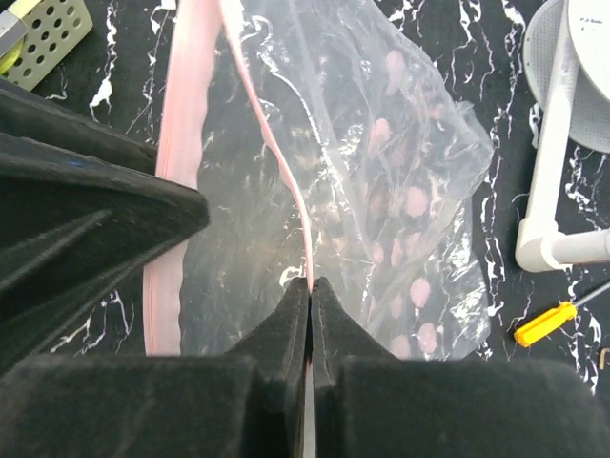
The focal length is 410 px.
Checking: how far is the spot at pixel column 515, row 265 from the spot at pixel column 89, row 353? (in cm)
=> 39.4 cm.
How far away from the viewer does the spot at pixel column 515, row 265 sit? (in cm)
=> 40.4 cm.
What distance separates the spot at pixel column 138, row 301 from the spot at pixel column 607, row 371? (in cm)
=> 45.2 cm.
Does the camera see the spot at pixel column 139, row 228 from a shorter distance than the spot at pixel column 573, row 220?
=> Yes.
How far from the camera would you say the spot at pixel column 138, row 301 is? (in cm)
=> 34.5 cm.
